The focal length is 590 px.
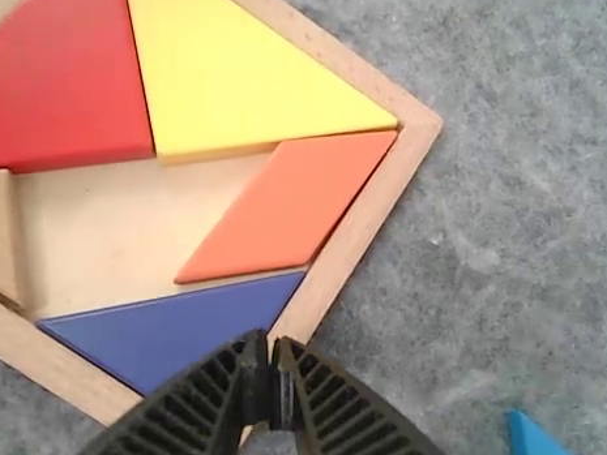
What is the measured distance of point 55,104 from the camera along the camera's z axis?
15.3 cm

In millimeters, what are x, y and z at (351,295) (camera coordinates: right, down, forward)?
(14, 20, 168)

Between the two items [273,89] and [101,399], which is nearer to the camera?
[101,399]

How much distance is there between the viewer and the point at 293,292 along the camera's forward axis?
0.515ft

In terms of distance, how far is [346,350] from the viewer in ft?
0.541

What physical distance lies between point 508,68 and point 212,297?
0.124m

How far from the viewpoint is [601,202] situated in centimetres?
19.3

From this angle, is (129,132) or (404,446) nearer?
(404,446)

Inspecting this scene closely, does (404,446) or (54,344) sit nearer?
(404,446)

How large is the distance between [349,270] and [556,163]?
8.3 centimetres

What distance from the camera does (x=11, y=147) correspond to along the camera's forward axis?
149mm

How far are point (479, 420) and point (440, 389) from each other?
0.015m

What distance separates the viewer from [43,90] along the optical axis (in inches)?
6.05

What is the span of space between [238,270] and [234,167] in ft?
0.100

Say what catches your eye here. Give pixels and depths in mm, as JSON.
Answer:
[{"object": "dark blue triangle", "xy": [166, 330], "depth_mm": 149}]

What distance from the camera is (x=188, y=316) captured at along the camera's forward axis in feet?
0.494

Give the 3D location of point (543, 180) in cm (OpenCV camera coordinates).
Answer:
(7.8, -1.5, 19.0)

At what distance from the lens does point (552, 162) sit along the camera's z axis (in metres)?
0.192
